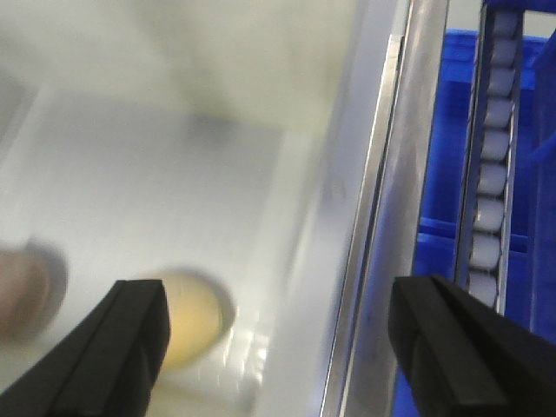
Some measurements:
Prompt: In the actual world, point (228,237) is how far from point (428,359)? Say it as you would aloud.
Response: thirteen inches

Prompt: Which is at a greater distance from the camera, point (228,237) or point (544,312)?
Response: point (228,237)

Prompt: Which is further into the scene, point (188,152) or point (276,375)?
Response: point (188,152)

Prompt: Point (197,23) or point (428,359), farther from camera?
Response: point (197,23)

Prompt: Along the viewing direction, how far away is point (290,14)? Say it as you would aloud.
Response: eleven inches

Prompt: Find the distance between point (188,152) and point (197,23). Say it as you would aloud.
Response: six inches

